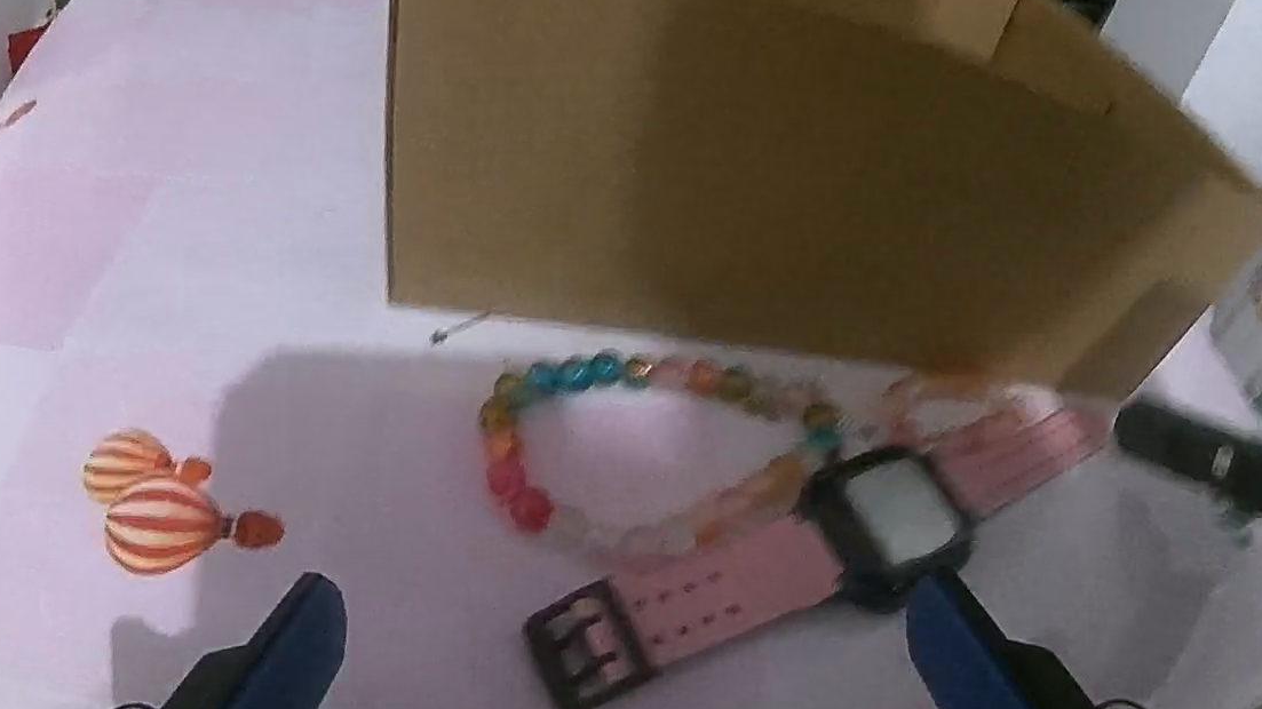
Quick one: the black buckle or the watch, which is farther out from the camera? watch
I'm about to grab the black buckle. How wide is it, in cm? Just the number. 2.2
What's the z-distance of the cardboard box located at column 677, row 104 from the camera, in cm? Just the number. 15.5
